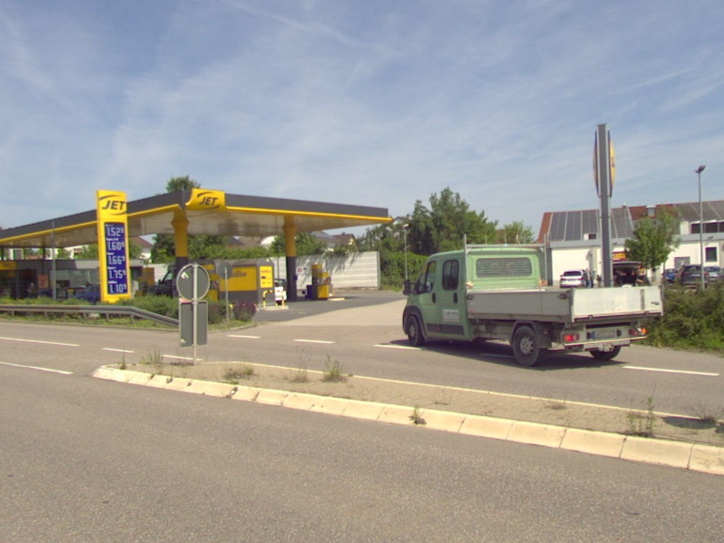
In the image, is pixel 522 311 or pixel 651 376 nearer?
pixel 651 376

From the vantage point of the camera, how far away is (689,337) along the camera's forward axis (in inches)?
531

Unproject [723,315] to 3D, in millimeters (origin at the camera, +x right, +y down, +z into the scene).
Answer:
(7748, 916, 13195)

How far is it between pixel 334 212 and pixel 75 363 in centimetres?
2682

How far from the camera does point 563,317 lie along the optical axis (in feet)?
33.1

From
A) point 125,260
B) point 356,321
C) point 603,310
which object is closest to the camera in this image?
point 603,310

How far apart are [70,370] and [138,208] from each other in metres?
23.3

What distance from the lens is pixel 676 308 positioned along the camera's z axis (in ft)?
33.7

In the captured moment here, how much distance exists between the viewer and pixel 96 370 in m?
11.6

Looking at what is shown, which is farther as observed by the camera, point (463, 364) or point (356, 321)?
point (356, 321)

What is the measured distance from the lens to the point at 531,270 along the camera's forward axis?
500 inches

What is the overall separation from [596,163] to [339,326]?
1022 centimetres

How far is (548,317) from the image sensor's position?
10.4 m

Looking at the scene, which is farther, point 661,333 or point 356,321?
point 356,321

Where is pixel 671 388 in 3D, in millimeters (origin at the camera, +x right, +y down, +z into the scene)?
(4272, 1574, 8501)

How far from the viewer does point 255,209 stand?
1349 inches

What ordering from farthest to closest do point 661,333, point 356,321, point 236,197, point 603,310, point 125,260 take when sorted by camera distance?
point 236,197, point 125,260, point 356,321, point 661,333, point 603,310

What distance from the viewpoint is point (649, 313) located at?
9968 mm

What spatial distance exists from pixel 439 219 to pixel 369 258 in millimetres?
14355

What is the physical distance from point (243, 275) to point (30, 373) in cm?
2117

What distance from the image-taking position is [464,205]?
79403 mm

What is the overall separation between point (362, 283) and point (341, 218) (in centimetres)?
1789

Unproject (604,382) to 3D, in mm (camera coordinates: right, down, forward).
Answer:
(3600, 1593, 9130)
